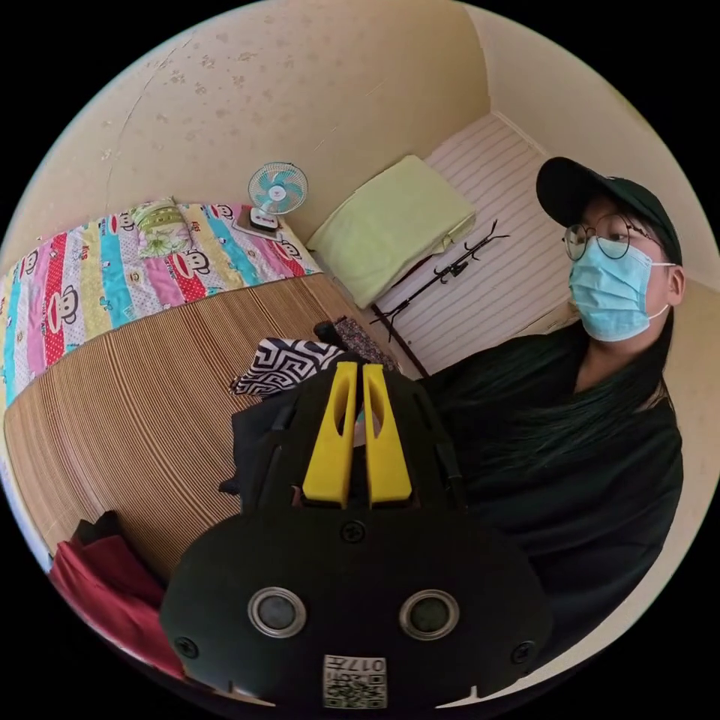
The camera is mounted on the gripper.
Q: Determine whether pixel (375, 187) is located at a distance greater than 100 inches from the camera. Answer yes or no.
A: No
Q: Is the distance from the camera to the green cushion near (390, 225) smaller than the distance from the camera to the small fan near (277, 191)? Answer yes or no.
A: No
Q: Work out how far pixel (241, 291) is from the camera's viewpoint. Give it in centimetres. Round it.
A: The depth is 86 centimetres.
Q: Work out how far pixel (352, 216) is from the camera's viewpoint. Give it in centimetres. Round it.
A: Close to 188 centimetres.
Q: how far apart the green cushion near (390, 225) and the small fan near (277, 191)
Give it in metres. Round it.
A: Somewhere around 1.23 metres.
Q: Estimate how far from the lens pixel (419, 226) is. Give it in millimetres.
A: 1755 millimetres from the camera.
